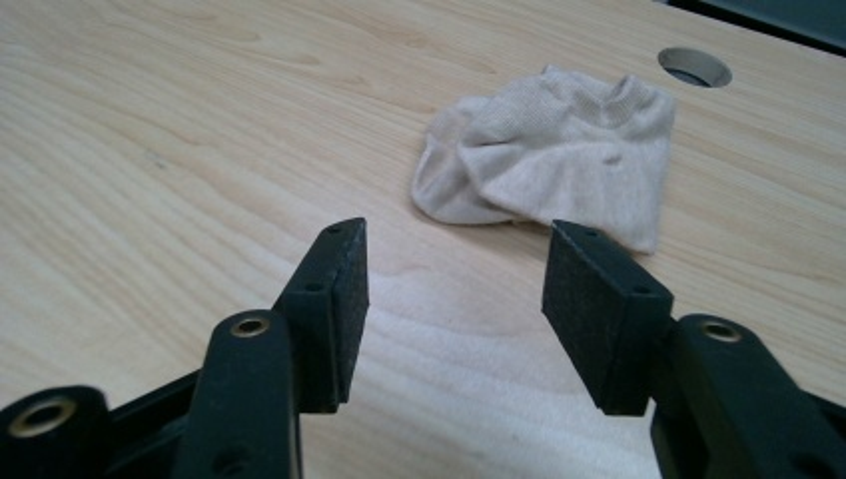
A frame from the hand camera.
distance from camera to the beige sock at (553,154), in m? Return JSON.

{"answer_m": 0.189}

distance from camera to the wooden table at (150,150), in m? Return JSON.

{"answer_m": 0.216}

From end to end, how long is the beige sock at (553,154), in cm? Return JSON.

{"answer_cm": 11.4}

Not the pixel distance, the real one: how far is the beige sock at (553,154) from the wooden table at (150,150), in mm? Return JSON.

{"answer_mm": 196}

